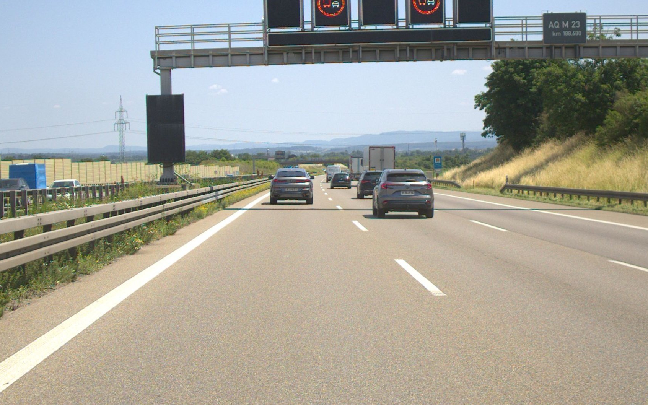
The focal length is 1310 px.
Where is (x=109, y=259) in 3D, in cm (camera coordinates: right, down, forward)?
(-344, 90, 2099)

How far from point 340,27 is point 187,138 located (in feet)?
25.7

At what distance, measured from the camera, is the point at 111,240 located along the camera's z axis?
21.8m

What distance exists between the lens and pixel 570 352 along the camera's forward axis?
426 inches

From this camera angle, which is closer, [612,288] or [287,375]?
[287,375]

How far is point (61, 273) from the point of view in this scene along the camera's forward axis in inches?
662

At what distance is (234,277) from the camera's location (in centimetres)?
1817

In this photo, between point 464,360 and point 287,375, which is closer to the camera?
point 287,375

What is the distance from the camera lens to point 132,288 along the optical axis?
16.4 meters

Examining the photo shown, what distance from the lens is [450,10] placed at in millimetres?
52171

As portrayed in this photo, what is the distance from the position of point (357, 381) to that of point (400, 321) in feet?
12.1

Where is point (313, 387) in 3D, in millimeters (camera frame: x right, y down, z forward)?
(-71, 1279, 9116)

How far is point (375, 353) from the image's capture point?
35.3 ft

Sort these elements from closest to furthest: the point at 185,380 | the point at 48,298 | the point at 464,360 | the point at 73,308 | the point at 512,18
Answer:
the point at 185,380
the point at 464,360
the point at 73,308
the point at 48,298
the point at 512,18

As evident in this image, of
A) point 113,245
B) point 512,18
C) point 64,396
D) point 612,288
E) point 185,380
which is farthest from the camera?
point 512,18

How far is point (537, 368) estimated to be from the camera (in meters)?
10.1

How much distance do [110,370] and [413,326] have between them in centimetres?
371

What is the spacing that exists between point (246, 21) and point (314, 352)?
1710 inches

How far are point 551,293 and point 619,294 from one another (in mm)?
817

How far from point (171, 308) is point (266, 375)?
15.0 ft

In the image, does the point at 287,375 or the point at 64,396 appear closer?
the point at 64,396

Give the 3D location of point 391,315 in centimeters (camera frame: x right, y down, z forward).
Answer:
(70, 116, 1360)

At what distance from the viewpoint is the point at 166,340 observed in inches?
452
